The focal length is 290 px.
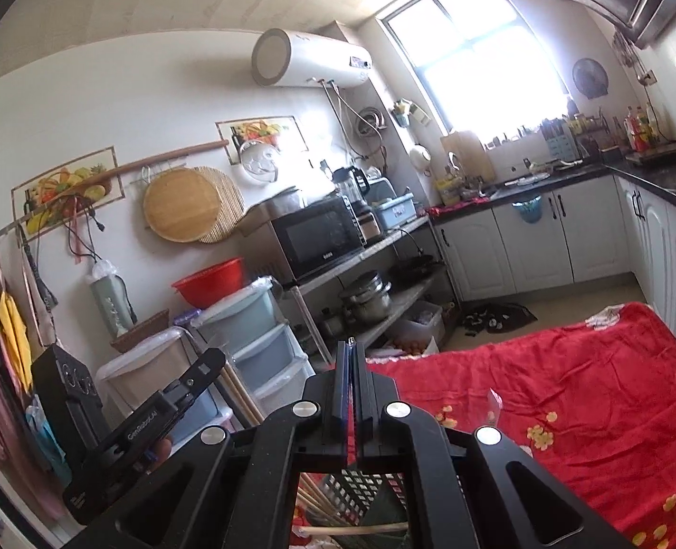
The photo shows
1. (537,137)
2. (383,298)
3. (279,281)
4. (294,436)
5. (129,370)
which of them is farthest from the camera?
(537,137)

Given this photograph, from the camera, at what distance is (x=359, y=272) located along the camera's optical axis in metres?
1.854

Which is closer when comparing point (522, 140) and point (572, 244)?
point (572, 244)

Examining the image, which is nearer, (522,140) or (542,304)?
(542,304)

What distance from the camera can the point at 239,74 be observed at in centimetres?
149.5

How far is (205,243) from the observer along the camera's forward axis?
1.238 meters

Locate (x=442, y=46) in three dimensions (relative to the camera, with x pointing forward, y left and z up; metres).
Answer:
(1.772, -0.850, 1.927)

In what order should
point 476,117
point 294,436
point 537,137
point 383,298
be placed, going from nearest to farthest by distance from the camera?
point 294,436 → point 383,298 → point 537,137 → point 476,117

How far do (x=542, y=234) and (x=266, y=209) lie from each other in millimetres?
1496

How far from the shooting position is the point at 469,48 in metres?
1.641

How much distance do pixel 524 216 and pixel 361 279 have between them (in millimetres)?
1011

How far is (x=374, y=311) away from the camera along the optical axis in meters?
1.385

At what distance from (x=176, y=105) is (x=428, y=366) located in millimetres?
1670

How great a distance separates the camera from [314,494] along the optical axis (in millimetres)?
241

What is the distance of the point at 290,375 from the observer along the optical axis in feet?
3.372

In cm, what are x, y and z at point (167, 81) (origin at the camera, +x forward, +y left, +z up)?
(117.2, 97.5, 109.2)

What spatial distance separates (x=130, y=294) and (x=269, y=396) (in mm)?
706

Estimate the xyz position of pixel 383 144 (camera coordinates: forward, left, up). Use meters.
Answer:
(2.049, -0.336, 0.995)

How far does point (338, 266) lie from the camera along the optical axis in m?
1.224

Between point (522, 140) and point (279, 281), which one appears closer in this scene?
point (279, 281)

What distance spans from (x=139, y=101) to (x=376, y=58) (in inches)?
78.95

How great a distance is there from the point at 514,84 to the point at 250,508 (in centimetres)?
251.1

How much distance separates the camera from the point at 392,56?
6.583ft
